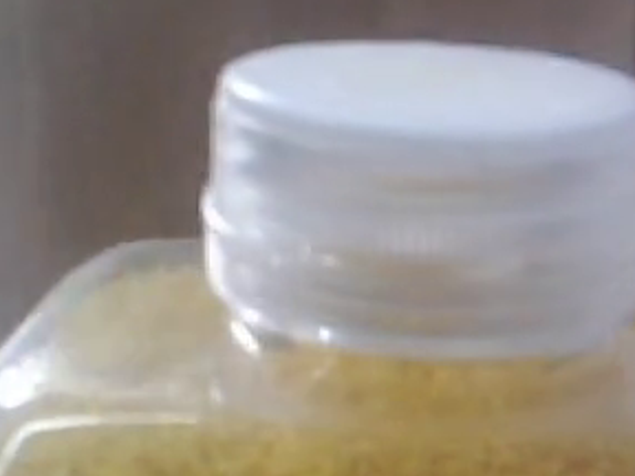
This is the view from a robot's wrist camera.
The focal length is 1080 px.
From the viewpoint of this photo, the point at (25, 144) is 0.234 m away.
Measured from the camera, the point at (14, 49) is 0.225 m away.
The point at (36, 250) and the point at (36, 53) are 0.045 m apart.
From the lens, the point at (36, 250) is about 0.245 m away.
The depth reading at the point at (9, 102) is 0.232 m.
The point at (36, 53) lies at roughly 0.223 m from the camera.
